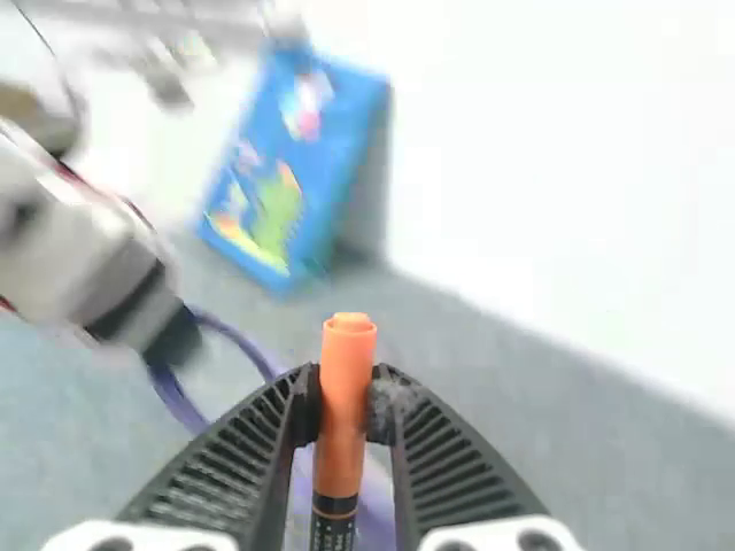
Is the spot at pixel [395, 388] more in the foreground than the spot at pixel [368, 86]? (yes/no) Yes
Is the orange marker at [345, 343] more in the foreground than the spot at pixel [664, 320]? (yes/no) Yes
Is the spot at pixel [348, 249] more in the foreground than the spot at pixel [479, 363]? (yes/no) No
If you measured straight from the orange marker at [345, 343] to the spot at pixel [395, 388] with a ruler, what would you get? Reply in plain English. That's roughly 15 millimeters.
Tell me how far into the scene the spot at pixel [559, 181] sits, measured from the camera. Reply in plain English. That's 493 millimeters.
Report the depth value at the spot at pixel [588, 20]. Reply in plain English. 431 millimeters from the camera.
